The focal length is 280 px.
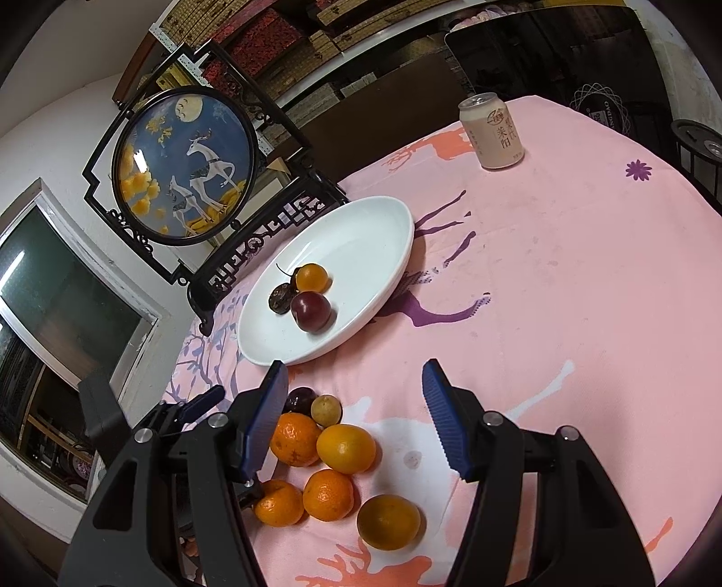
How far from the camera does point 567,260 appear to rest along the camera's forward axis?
6.55 inches

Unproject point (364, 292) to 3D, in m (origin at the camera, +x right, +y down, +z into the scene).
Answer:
(0.007, -0.002, 0.282)

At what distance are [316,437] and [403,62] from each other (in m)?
1.225

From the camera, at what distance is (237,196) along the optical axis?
45.5 centimetres

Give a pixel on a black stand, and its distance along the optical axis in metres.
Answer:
(184, 167), 0.394 metres

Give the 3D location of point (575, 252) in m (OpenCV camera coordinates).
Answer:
(0.169, -0.033, 0.165)

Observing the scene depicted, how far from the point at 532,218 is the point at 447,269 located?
0.098 metres

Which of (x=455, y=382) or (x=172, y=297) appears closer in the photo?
(x=455, y=382)

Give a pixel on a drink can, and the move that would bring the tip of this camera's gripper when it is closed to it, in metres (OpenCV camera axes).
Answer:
(491, 133), offset (0.154, -0.224, 0.127)

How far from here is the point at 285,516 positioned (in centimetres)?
14.9

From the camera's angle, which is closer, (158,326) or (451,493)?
(451,493)

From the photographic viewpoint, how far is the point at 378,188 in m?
0.455

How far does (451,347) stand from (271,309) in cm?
23.6

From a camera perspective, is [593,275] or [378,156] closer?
[593,275]

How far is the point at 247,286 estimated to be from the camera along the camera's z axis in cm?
50.9

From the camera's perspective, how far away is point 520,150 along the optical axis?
268 millimetres

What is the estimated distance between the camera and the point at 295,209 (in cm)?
49.7

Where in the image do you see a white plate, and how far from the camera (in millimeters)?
[384,225], 331 millimeters

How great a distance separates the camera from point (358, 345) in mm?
249

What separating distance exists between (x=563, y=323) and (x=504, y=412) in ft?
0.230
